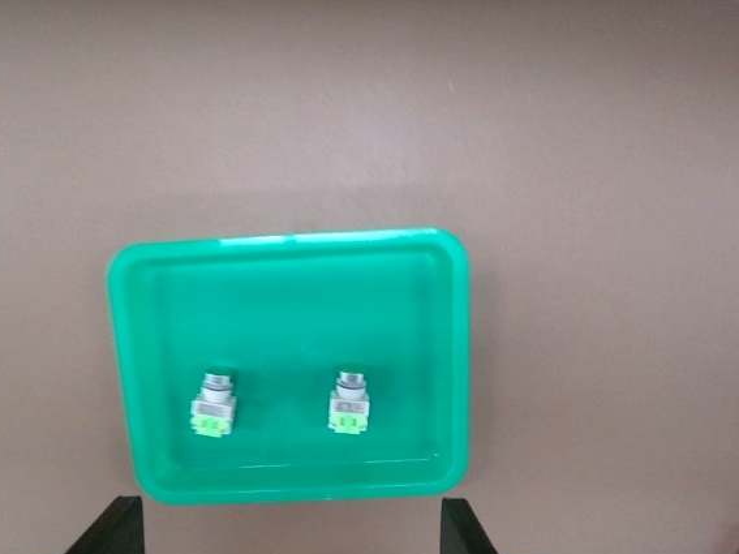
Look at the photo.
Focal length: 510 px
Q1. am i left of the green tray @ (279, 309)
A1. no

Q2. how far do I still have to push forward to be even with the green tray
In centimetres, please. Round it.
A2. 34

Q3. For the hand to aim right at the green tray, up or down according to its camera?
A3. up

